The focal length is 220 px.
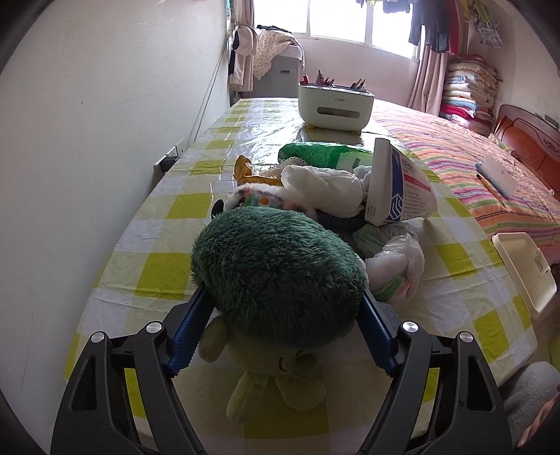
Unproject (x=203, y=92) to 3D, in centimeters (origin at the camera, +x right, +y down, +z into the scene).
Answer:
(-41.2, -72.8, 92.6)

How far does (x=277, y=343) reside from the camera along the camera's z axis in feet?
0.295

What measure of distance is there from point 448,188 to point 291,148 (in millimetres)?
383

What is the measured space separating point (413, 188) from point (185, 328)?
0.227 metres

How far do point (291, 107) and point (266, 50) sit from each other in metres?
1.380

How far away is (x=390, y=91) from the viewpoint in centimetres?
215.0

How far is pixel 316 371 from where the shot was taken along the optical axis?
131mm

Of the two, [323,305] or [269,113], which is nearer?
[323,305]

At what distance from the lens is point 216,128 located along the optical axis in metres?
0.530

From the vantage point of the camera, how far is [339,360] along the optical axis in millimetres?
136

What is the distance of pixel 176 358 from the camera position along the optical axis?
61 mm

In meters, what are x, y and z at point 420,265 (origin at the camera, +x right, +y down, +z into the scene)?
(0.106, 0.027, 0.138)

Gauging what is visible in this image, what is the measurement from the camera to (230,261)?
0.312ft

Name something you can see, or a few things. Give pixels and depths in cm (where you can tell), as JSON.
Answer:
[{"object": "knotted clear plastic bag", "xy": [396, 266]}, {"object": "crumpled white plastic bag", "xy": [322, 189], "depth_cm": 18.5}, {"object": "torn white-and-blue medicine carton", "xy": [399, 186], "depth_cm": 17.5}, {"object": "white box-shaped organiser", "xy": [334, 107], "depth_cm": 46.6}, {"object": "green mesh packet", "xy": [315, 152]}]

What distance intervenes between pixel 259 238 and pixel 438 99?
10.278 ft

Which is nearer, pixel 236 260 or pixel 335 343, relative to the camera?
pixel 236 260

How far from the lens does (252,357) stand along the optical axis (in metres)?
0.097

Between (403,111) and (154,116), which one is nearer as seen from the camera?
(154,116)
